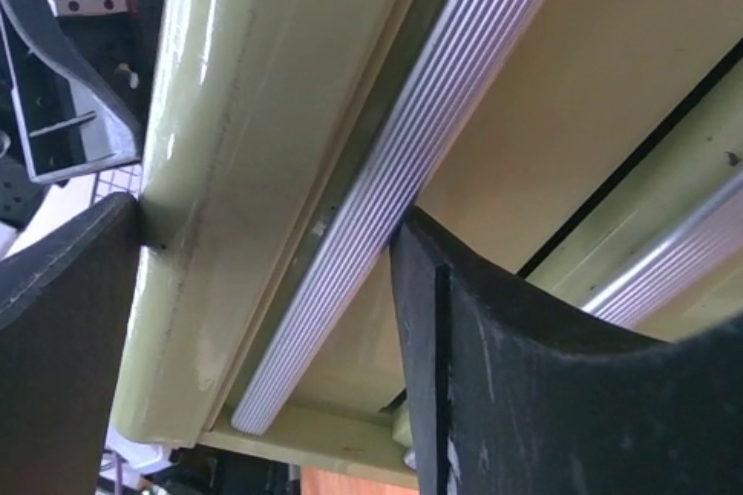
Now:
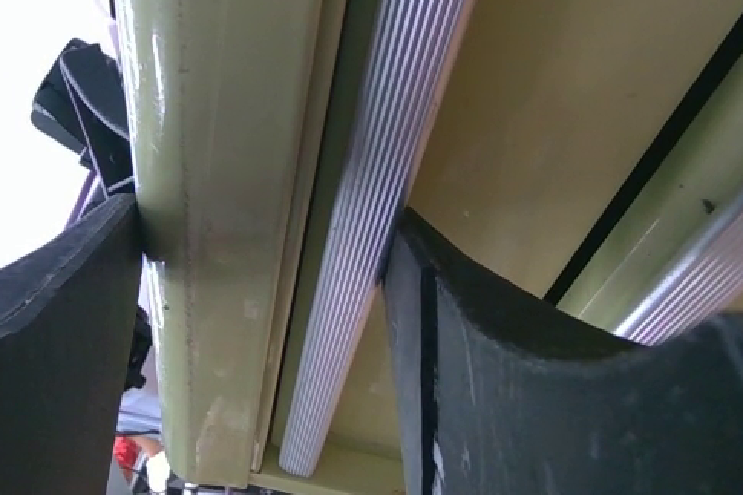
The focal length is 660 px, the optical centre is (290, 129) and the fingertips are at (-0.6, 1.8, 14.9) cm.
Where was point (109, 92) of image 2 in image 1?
[51, 36]
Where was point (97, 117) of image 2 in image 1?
[48, 67]
